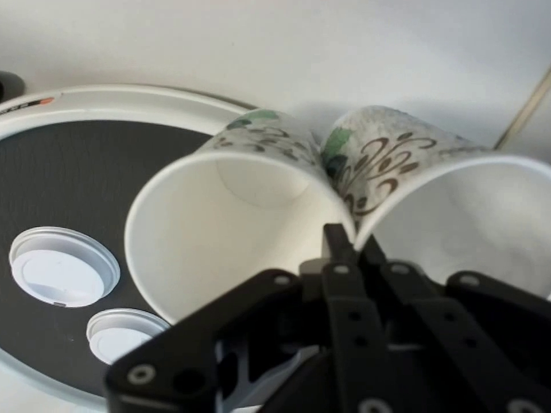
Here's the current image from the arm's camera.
1. distance from camera to point x=131, y=329?
39.6 centimetres.
2. How far does the camera sit from point x=508, y=382?
7.5 centimetres.
3. Identify whichever of point x=0, y=381 and point x=507, y=89 lies farther from the camera.
Point x=0, y=381.
4. How far from the camera would you say point x=84, y=47 is?
27.0 centimetres.
5. Not the pixel distance, the real one: how far is point x=368, y=82 from point x=507, y=89?
9.4 centimetres.
6. dist point x=131, y=329 to point x=0, y=381?
28.3 centimetres.
7. What depth would a depth sensor at the camera report for point x=368, y=82?
28.3 centimetres.
